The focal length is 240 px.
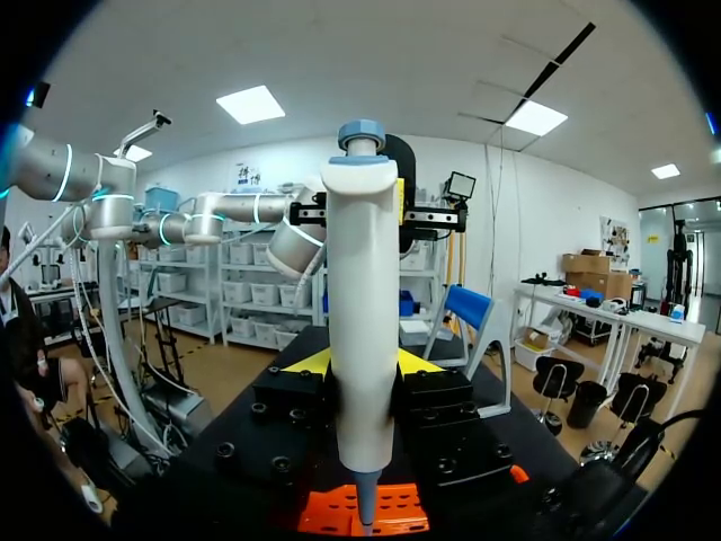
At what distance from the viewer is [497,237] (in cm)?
266.8

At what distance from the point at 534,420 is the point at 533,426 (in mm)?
22

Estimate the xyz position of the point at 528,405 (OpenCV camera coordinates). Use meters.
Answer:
(1.268, 1.100, 1.269)

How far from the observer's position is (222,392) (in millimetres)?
1429

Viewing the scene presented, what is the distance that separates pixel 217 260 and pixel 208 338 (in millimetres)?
1000

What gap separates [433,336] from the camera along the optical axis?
26.63 inches

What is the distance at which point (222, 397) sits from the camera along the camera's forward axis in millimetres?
1369

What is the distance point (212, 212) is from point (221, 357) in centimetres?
202.1

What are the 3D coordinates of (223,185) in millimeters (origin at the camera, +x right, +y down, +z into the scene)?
(-2004, -1102, 2802)

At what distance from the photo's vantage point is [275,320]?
8.270ft

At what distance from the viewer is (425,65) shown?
4.562 ft

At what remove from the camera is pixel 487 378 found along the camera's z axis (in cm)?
57.2

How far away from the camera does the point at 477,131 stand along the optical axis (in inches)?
92.32

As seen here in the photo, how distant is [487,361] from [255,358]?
2463mm

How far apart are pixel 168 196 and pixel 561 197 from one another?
234.98 inches

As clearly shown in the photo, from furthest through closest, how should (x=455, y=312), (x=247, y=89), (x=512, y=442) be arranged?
1. (x=247, y=89)
2. (x=455, y=312)
3. (x=512, y=442)

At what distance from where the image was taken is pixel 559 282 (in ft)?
6.056

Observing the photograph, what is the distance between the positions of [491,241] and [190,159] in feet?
15.295

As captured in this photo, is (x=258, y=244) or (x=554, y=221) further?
(x=554, y=221)

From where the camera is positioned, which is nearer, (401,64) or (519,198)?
(401,64)

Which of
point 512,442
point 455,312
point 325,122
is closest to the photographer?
point 512,442

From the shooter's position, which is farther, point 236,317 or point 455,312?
point 236,317

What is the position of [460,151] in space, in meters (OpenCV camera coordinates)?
(1.221, -1.442, 2.655)
